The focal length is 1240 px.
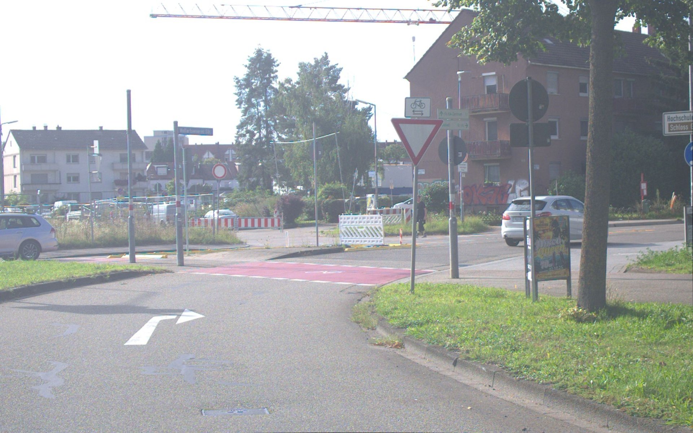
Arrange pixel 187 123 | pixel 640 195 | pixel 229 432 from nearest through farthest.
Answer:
pixel 229 432
pixel 187 123
pixel 640 195

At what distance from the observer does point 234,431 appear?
8374 mm

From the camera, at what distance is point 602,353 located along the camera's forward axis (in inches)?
443

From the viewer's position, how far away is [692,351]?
11581 millimetres

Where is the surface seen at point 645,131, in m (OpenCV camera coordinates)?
(18.35, -4.88, 75.44)

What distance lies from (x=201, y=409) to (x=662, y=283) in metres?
13.0

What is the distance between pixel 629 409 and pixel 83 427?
3.71 metres

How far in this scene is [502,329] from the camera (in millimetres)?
13576

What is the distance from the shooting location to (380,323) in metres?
15.4

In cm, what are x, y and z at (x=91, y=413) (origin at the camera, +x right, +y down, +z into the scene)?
(-187, 148, 917)

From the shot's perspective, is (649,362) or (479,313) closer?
(649,362)

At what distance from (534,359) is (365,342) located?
326 cm

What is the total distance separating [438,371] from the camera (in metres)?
11.3

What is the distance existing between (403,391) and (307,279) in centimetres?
1499

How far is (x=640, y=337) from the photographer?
41.9ft

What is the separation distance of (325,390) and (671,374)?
278 cm

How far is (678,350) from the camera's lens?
462 inches

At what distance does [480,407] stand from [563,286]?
12.1 meters

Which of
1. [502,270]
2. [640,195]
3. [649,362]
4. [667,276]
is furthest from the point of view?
[640,195]

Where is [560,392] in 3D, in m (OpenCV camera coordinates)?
(1.60, 1.32, 9.14)

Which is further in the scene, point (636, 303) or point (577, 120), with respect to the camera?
point (577, 120)

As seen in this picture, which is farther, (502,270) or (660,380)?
(502,270)

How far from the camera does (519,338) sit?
491 inches
